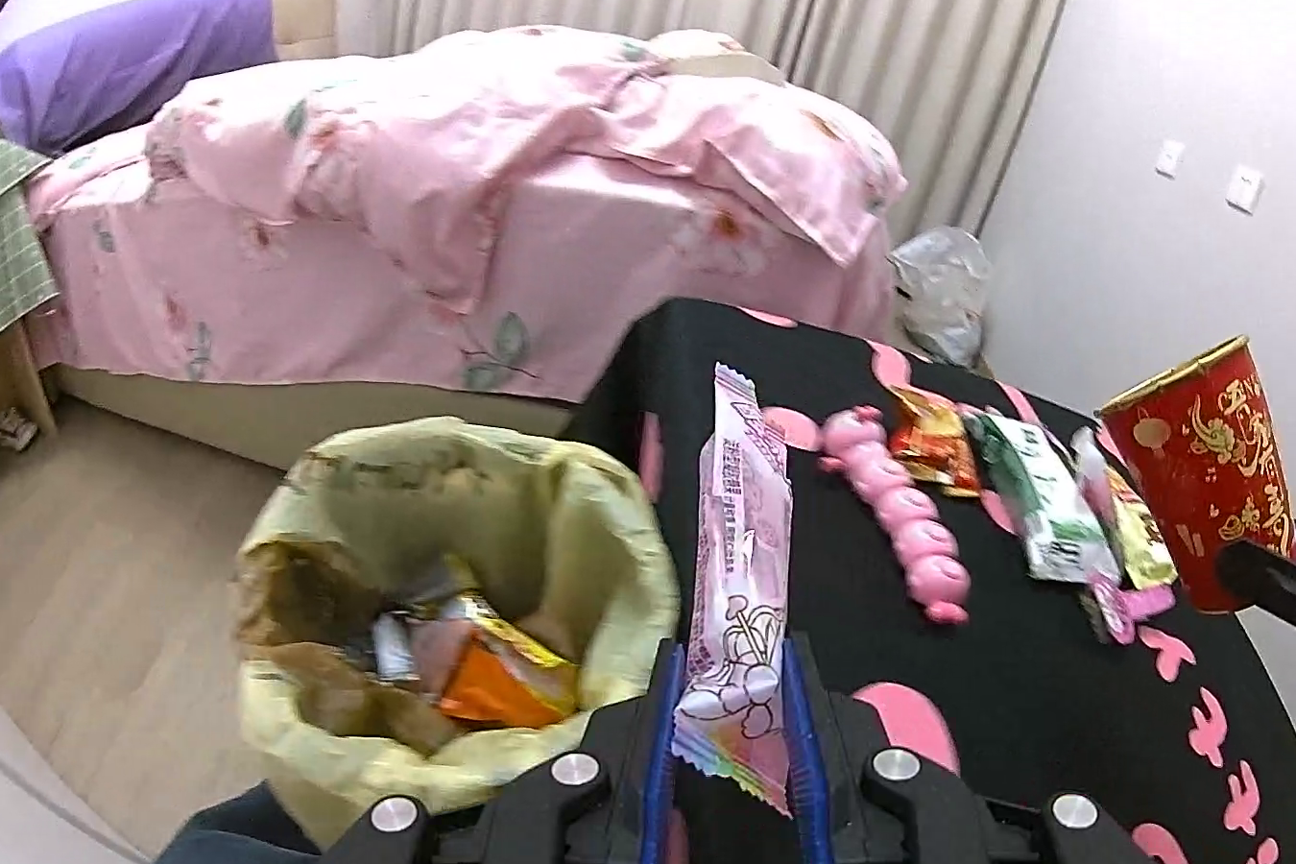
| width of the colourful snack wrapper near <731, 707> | 0.020 m |
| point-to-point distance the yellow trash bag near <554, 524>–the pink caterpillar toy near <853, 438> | 0.179 m |
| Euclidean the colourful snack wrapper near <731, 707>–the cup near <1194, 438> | 0.162 m |
